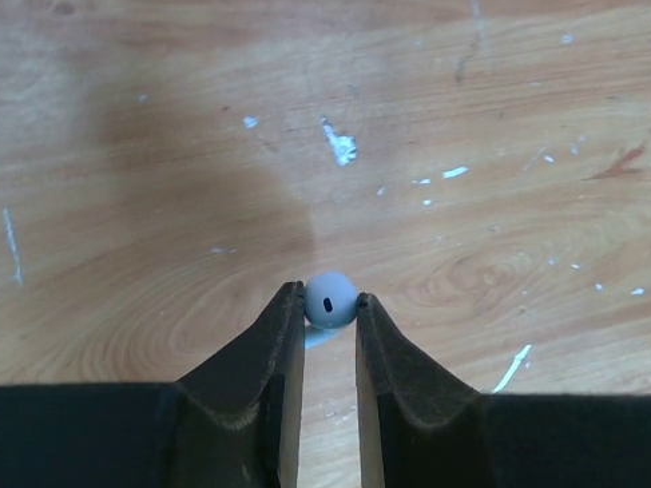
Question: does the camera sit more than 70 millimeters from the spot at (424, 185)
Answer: Yep.

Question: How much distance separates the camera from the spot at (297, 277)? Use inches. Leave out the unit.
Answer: 6.7

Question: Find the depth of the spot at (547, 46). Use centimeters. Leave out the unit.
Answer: 16.2

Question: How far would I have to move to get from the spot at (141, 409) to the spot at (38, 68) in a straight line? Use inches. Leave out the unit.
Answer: 4.6

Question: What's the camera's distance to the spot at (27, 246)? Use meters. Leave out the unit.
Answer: 0.139

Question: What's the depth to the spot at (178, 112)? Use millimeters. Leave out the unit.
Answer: 136

